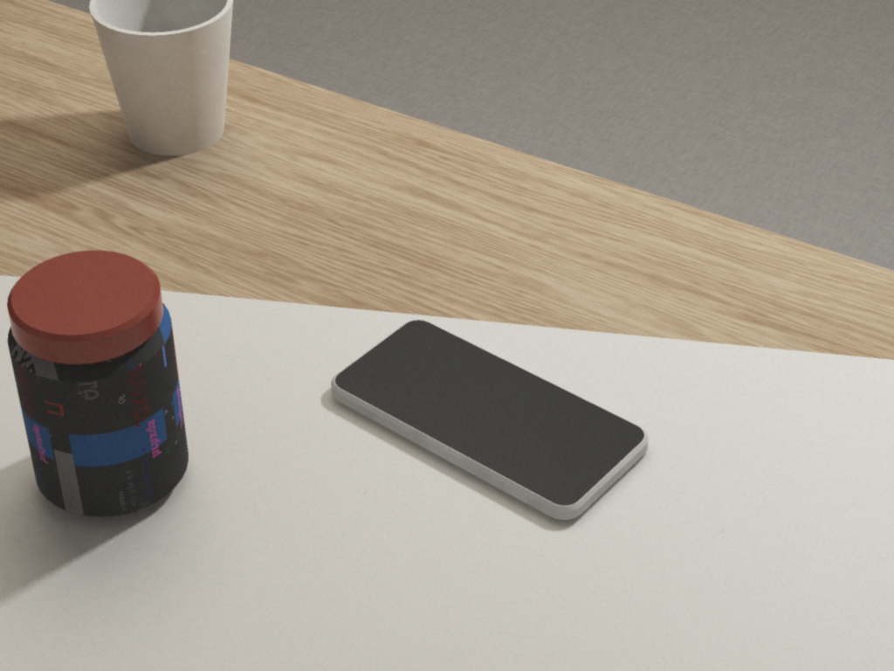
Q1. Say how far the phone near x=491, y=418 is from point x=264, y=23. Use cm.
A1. Roughly 211.5 cm.

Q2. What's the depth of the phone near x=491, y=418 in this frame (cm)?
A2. Roughly 76.4 cm.

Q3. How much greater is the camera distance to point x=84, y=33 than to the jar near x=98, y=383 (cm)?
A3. Roughly 39.6 cm.

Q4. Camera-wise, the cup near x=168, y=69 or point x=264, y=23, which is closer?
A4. The cup near x=168, y=69.

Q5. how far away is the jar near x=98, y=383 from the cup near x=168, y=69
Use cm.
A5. Roughly 28.9 cm.

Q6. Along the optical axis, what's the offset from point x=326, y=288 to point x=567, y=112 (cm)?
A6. Roughly 169.9 cm.

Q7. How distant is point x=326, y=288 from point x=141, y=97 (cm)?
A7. Roughly 16.7 cm.

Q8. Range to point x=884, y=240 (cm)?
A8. Roughly 228.8 cm.

